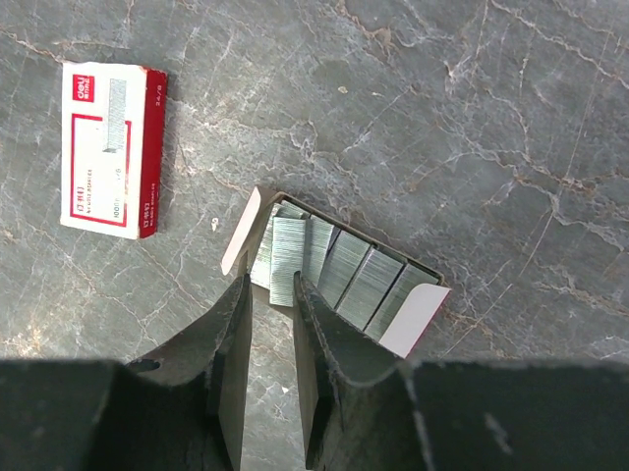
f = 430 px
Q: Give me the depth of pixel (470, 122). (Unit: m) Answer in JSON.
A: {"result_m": 0.156}
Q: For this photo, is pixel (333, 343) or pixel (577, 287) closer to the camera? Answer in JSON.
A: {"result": "pixel (333, 343)"}
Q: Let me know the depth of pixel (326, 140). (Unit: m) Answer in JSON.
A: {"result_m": 0.165}
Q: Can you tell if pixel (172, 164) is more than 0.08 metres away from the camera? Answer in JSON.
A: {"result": true}
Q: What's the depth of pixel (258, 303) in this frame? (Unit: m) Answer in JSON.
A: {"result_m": 0.183}
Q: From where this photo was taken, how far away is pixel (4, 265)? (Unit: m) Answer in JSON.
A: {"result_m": 0.198}
